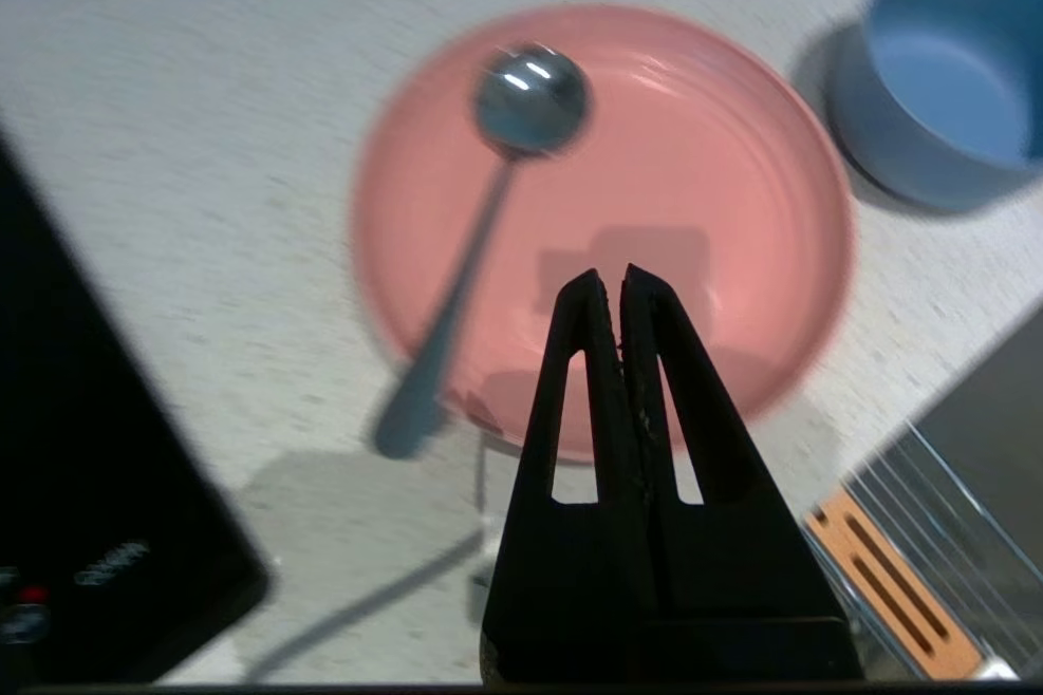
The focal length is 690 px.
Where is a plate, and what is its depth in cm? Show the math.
Position in the image: (706, 176)
Edge pixels: (351, 242), (849, 191)
Apparent span = sqrt((849 - 351)^2 + (242 - 191)^2) = 501 px
Real span ≈ 19.9 cm
Distance from the camera = focal length * real span / apparent span = 690 * 19.9 / 501 = 27.4 cm
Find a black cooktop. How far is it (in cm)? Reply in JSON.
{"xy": [10, 409], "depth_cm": 25.9}
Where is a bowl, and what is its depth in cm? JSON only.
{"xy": [991, 72], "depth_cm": 31.7}
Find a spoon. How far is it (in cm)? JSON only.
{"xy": [505, 167], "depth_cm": 29.8}
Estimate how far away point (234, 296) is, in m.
0.28
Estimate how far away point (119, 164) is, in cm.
29.8
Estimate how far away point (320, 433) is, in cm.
26.7
